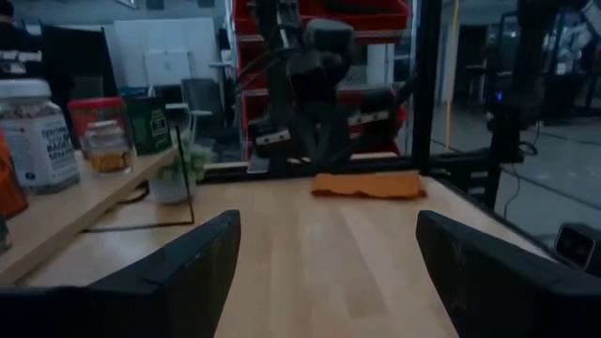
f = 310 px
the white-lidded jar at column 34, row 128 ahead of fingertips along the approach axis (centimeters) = 17.8
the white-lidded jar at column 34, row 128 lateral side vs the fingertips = left
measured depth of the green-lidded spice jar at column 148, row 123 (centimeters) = 42.4
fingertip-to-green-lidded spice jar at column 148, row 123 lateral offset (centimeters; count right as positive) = -22.7
